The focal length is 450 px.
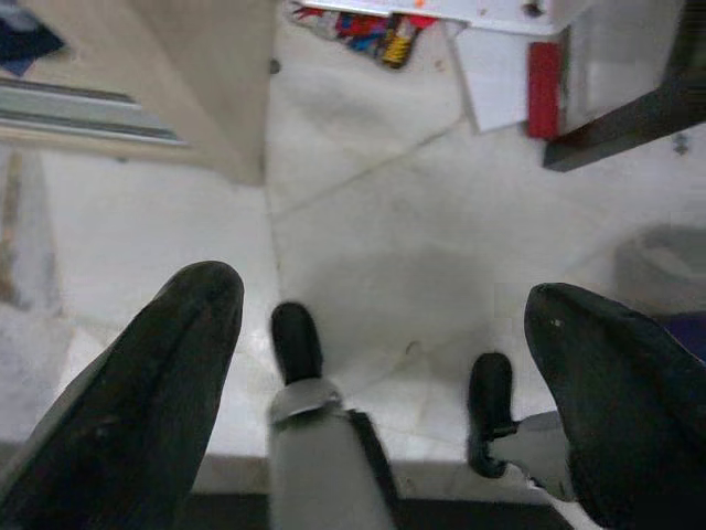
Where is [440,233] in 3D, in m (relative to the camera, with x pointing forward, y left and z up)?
(0.670, -0.123, 0.045)

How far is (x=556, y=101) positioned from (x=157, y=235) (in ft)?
2.00

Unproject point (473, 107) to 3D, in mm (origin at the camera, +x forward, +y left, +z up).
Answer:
(658, -169, 229)

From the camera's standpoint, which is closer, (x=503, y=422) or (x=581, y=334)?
(x=581, y=334)

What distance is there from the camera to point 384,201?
0.67 meters

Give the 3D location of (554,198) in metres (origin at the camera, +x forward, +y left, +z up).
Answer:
(0.671, -0.293, 0.098)

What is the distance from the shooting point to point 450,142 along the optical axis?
0.66 m

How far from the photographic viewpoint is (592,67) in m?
0.63

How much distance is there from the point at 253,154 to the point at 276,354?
27.6cm

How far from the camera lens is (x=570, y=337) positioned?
85 millimetres

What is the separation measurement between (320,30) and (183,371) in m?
0.67

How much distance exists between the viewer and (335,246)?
2.176 feet

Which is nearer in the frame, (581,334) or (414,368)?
(581,334)

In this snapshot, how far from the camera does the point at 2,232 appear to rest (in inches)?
25.26

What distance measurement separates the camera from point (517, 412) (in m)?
0.68

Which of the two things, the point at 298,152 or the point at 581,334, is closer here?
the point at 581,334

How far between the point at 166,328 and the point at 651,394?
74mm

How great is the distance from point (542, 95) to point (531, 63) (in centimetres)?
4.8

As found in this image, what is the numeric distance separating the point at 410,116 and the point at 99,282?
511 mm

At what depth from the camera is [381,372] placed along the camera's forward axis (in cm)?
66.8

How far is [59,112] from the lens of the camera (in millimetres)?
566
